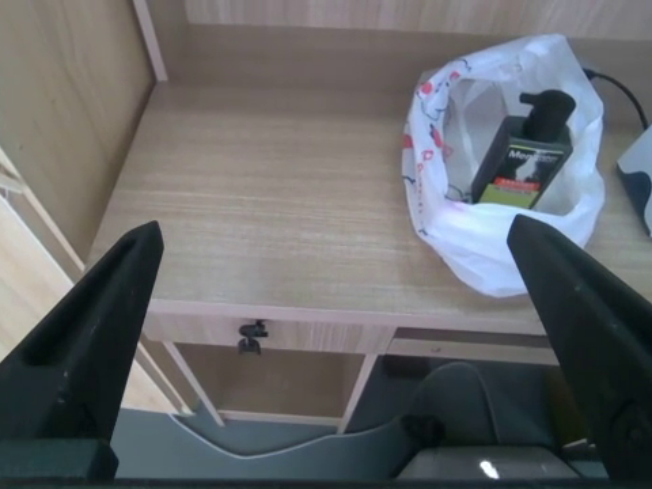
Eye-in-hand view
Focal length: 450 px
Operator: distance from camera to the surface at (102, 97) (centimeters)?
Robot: 47.2 centimeters
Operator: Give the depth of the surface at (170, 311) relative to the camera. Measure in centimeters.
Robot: 41.7 centimeters
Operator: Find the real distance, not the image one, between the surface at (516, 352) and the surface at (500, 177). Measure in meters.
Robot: 0.205 meters
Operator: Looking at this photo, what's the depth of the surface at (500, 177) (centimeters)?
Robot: 45.5 centimeters
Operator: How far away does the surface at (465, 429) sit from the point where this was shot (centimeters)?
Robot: 103.7 centimeters
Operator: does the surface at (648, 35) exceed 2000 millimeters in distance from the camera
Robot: no
